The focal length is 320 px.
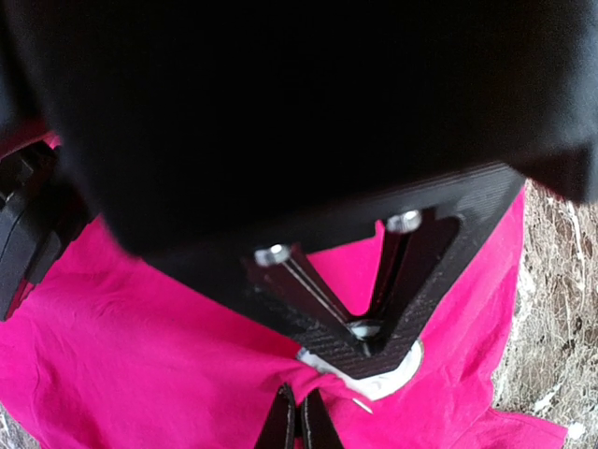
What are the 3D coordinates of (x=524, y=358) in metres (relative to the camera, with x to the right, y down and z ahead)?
(0.146, 0.083, 0.151)

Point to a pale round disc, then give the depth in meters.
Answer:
(379, 382), 0.092 meters

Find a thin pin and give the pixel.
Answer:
[361, 403]

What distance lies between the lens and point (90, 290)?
152 mm

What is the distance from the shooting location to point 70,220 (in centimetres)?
6.1

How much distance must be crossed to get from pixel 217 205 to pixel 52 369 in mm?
194

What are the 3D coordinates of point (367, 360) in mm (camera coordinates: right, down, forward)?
(21, 37, 81)

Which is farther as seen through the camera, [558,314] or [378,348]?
[558,314]

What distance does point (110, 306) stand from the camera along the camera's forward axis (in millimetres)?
148

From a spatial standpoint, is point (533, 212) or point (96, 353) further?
point (533, 212)

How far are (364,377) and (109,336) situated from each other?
131 mm

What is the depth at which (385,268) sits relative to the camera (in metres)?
0.083

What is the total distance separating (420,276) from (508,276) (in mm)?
143

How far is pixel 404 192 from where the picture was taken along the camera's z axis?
0.135 feet

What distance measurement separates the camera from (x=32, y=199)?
2.08 inches

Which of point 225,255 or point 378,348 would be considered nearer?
point 225,255

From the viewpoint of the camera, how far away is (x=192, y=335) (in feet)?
0.471

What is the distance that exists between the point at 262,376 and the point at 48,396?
0.451ft

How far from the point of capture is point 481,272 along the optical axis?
158 mm
